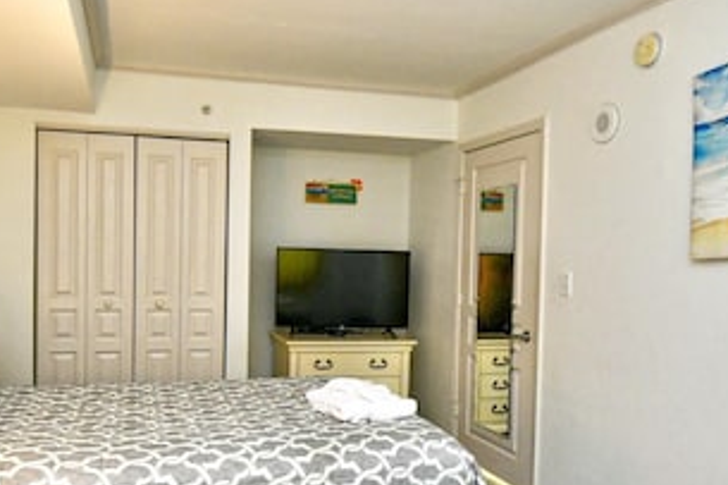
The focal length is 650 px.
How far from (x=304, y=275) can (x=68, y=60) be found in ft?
7.25

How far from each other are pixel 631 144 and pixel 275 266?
2672 millimetres

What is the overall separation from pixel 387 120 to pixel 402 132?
0.13m

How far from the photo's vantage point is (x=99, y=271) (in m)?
3.97

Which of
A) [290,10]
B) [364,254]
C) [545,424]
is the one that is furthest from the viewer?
[364,254]

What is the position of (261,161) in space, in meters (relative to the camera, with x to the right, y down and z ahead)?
(-0.81, -0.61, 4.94)

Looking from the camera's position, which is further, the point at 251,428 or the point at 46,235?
the point at 46,235

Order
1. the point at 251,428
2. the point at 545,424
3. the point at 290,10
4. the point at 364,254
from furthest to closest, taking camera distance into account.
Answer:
the point at 364,254 > the point at 545,424 > the point at 290,10 > the point at 251,428

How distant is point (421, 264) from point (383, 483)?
285 cm

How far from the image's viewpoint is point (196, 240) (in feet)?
13.6

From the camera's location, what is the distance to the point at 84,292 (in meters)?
3.93

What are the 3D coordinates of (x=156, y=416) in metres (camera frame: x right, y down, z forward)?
(-0.88, 0.73, 2.61)

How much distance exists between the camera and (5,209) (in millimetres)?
3765

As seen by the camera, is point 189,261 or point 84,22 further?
point 189,261

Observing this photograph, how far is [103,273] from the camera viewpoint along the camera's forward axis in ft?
13.0

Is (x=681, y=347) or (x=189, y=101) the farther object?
(x=189, y=101)

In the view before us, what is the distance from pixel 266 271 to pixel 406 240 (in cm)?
118

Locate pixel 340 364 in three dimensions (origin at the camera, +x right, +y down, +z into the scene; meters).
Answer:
(-0.18, 0.84, 4.40)

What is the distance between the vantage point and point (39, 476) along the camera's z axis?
1956mm

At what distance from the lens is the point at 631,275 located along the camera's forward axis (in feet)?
10.0

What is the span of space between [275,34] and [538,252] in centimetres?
183

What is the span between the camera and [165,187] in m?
4.10

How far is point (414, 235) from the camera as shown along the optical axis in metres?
5.20
